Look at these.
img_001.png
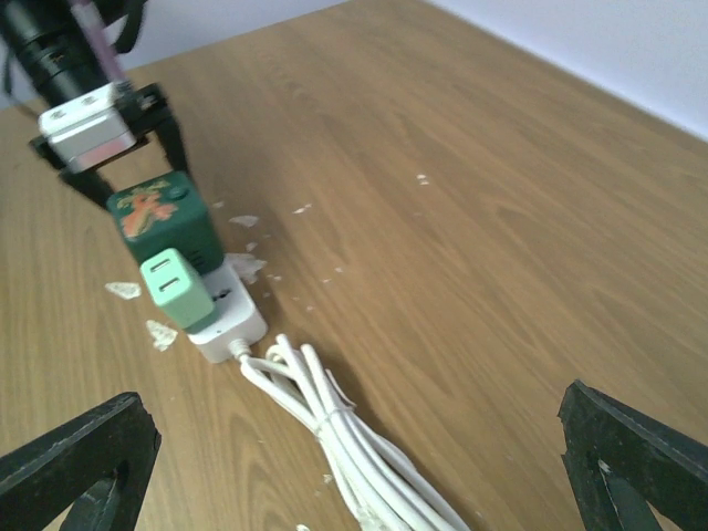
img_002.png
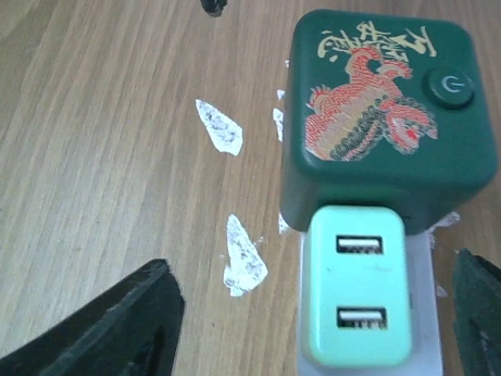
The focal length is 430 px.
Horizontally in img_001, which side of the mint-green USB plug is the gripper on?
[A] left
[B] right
[B]

